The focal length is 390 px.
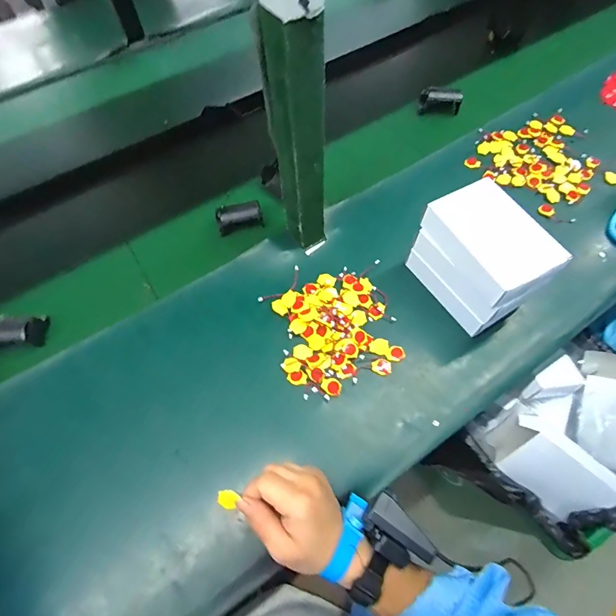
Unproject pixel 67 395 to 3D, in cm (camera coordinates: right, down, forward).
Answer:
(-30.9, 11.3, 49.5)

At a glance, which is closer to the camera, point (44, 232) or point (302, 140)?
point (302, 140)

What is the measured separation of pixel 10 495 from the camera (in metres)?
0.441

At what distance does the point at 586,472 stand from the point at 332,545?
450mm

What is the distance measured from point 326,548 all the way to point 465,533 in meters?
0.862

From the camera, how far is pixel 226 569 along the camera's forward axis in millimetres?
400

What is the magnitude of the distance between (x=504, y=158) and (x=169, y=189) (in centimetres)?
61.0

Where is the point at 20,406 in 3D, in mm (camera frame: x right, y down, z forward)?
(-359, 122, 481)

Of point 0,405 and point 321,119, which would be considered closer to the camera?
point 321,119

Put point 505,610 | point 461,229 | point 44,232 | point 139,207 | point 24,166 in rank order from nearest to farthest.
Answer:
point 505,610 → point 461,229 → point 44,232 → point 139,207 → point 24,166

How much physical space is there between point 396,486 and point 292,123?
105.7 cm

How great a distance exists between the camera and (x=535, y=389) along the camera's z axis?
57.7cm

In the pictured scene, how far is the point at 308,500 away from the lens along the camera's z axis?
1.184 feet

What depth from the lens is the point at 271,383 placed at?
1.614 ft

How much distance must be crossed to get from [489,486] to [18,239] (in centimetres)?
82.5

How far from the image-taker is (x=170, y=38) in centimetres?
88.7

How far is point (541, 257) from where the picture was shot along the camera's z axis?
0.418 meters

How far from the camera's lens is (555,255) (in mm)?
418

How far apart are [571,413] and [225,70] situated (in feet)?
3.243

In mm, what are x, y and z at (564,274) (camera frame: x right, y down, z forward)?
(367, -49, 553)

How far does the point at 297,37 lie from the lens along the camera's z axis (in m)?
0.321

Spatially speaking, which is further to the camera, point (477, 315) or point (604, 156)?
point (604, 156)

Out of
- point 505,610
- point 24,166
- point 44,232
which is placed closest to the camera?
point 505,610
